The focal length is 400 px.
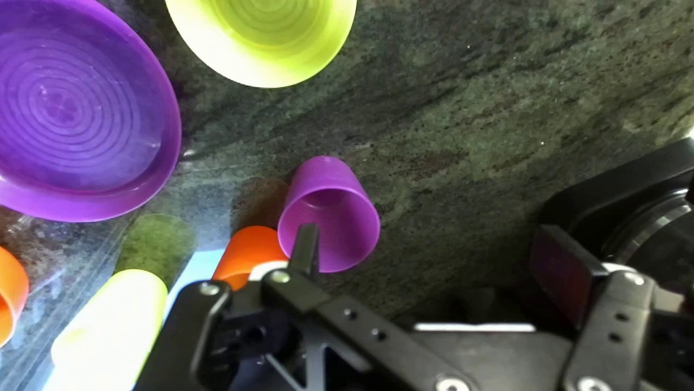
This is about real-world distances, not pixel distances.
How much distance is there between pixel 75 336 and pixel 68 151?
149mm

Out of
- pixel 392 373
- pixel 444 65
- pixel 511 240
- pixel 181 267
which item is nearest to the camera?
pixel 392 373

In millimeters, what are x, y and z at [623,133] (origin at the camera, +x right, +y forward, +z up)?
(264, 385, 62)

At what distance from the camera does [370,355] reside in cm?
7.8

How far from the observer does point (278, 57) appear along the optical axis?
1.001 ft

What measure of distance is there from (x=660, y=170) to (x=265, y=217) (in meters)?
0.379

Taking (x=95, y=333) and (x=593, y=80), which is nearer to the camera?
(x=95, y=333)

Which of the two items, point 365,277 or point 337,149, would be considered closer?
point 337,149

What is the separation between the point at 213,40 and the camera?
0.279 metres

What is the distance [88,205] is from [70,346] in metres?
0.115

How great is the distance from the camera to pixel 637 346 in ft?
0.267

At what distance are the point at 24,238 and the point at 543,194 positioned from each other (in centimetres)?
49.7

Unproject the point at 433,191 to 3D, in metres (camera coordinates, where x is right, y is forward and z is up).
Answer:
(0.082, 0.390, 0.006)

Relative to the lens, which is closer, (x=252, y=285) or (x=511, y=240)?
(x=252, y=285)

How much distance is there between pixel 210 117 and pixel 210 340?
27.3 cm

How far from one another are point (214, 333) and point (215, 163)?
0.278 m

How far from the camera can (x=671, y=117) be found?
1.258 feet

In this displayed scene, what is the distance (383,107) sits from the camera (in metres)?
0.343

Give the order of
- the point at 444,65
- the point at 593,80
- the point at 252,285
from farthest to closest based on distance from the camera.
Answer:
1. the point at 593,80
2. the point at 444,65
3. the point at 252,285

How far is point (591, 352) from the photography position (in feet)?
0.253

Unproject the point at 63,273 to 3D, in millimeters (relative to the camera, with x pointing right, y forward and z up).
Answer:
(-277, 384, -74)

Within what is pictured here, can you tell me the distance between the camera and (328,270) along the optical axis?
0.316m

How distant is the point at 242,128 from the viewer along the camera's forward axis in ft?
1.106
